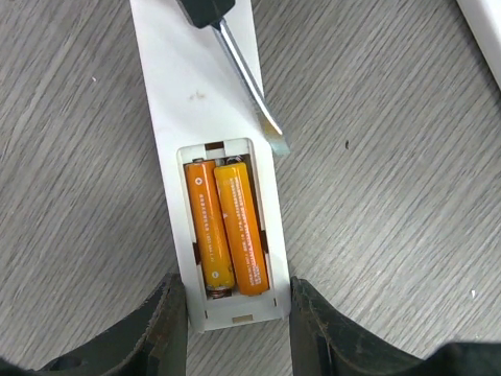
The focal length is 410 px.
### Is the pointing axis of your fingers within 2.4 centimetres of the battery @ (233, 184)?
no

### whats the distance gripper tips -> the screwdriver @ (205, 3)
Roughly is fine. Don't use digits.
nine centimetres

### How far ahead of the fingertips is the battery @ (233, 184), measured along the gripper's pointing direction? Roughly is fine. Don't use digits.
one centimetre

